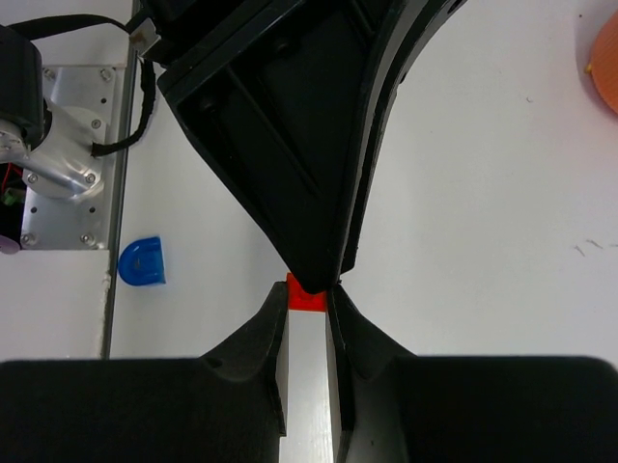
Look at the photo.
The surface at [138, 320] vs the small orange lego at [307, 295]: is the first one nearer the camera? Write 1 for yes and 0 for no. 0
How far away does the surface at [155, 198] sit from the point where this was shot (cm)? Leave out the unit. 39.3
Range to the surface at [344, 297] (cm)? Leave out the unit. 12.4
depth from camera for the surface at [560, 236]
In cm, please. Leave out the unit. 38.1
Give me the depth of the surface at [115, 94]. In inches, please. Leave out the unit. 15.9
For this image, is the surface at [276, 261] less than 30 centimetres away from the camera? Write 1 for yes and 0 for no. 0
